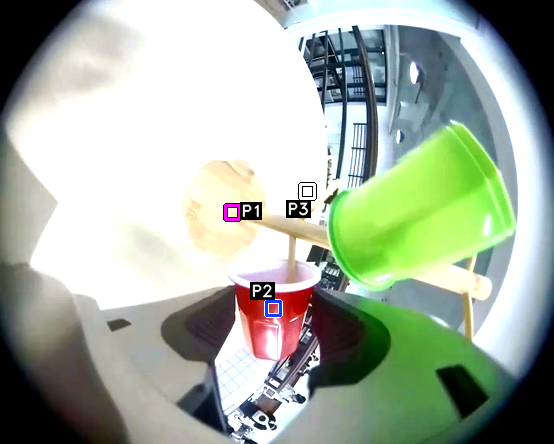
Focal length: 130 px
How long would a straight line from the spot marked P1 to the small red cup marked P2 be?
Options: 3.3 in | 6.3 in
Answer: 6.3 in
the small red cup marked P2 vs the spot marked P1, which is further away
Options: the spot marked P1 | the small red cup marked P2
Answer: the spot marked P1
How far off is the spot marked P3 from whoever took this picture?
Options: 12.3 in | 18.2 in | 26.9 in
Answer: 18.2 in
